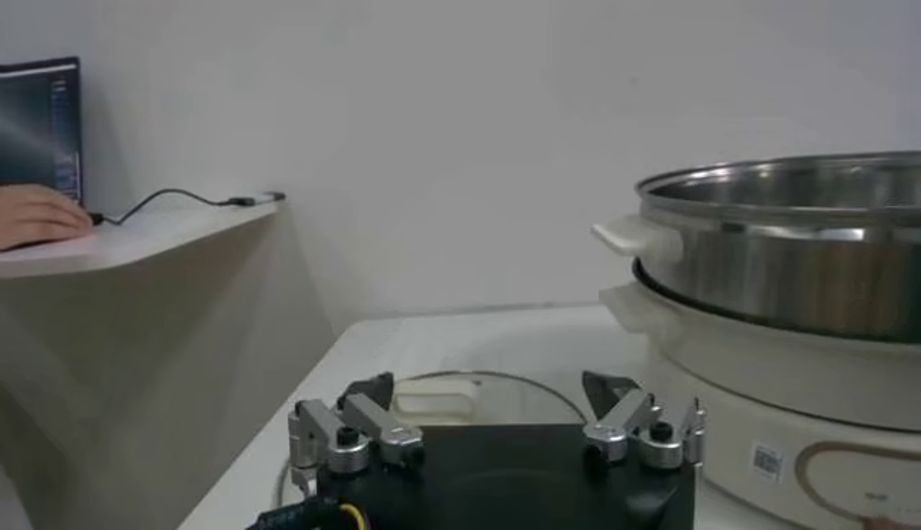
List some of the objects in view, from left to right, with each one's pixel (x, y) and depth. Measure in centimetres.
laptop: [41, 121], 68.9 cm
white electric cooker: [810, 431], 28.5 cm
stainless steel steamer pot: [813, 244], 25.1 cm

